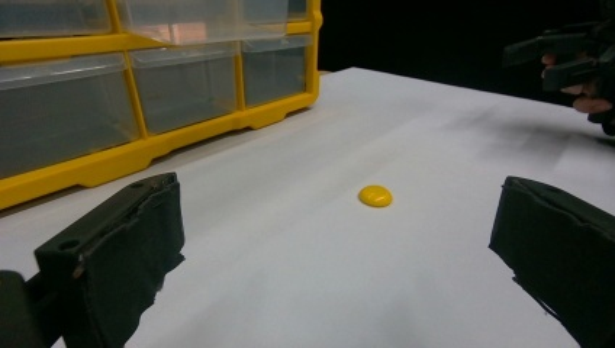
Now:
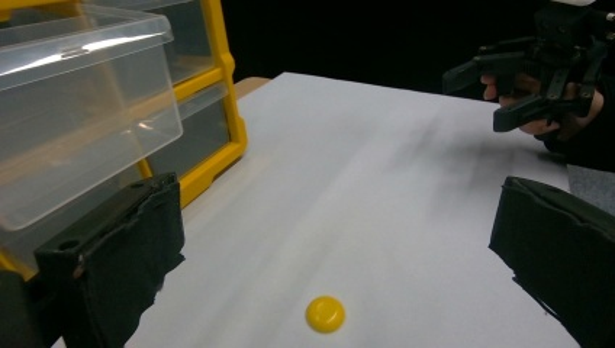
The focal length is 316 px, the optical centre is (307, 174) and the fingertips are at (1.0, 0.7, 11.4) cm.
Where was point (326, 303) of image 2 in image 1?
[377, 189]
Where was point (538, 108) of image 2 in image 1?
[589, 69]
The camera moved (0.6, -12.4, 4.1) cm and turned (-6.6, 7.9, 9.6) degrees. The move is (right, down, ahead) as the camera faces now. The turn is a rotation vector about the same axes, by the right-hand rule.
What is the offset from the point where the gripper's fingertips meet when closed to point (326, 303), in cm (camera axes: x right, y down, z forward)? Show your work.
Match in image 1: (377, 189)
Lens distortion: small
Without the rotation = (377, 189) rotated by (6.6, -7.9, -9.6) degrees = (331, 145)
Shift in y = 145 - 303 = -158 px
Pixels from centre = 145 - 174 = -29 px
Depth = (focal length * move down - pixels from centre * move ahead) / shift = (316 * (-12.4) - (-29) * 4.1) / (-158) = (-3918.4 - (-118.9)) / (-158) = -3799.5 / (-158) = 24.0 cm
Right of the camera = (x - centre x) * depth / focal length = (326 - 307) * 24.0 / 316 = 1.4 cm
Down from the camera = (y - centre y) * depth / focal length = (303 - 174) * 24.0 / 316 = 9.8 cm
Offset = (right, down, depth) - fingertips = (1.4, 9.8, 24.0) - (1.0, 0.7, 11.4) = (0.4, 9.1, 12.6) cm
Would closing now pinch that exact spot? no
